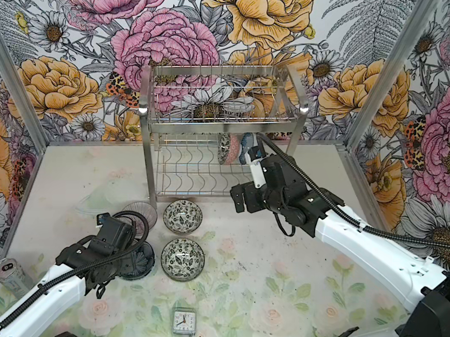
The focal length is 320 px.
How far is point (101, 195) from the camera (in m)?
1.08
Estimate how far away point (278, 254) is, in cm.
95.0
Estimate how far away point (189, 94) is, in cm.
110.2
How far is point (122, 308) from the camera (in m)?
0.85
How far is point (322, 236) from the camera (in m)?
0.56
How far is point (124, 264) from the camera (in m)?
0.75
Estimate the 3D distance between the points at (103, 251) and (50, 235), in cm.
42.5
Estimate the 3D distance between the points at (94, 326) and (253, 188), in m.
0.53
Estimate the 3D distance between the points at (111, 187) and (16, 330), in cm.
68.0
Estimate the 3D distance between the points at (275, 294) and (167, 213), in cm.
37.8
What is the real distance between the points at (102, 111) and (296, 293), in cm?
85.5
